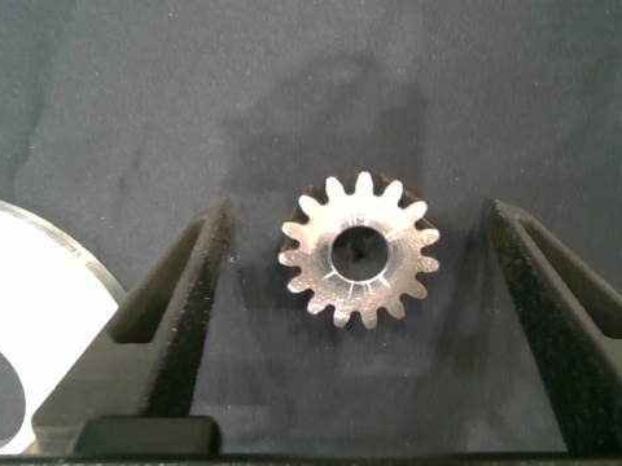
Could you tell me how far apart the spot at pixel (x=96, y=430) and the spot at pixel (x=88, y=181) really are? Answer: ~93mm.
Using depth, how far is the spot at pixel (x=522, y=398) from the spot at pixel (x=331, y=392)? Answer: ~66mm.
Estimate the camera's range to the spot at pixel (x=522, y=398). Answer: ~142mm.
What depth would a depth sensor at the camera report for the spot at pixel (x=331, y=392)? Answer: ~146mm.
the depth at the spot at pixel (x=401, y=365)? Answer: ~142mm.
What's the depth to the spot at pixel (x=88, y=181)? Answer: ~133mm.
What's the camera depth reading for the spot at pixel (x=47, y=269)? Answer: ~133mm.
